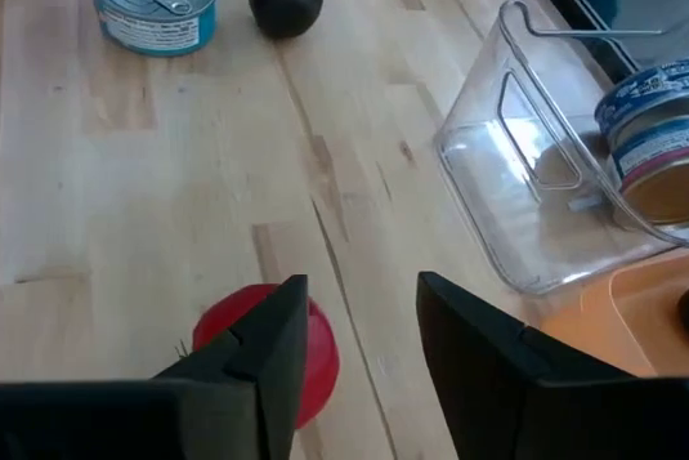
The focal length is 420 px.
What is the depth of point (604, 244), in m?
0.321
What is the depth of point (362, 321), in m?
0.244
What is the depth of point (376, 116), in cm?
32.6
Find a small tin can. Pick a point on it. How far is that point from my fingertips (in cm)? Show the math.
Where the fingertips would meet: pixel (372, 296), depth: about 10.9 cm
Small tin can: pixel (162, 26), depth: about 28.2 cm
Forward = object depth - fingertip depth = 28.2 - 10.9 = 17.3 cm
Right of the fingertips: about -12.5 cm
Down from the fingertips: about -15.3 cm
Total distance = sqrt(forward^2 + right^2 + down^2) = sqrt(17.3^2 + (-12.5)^2 + (-15.3)^2) = 26.3 cm
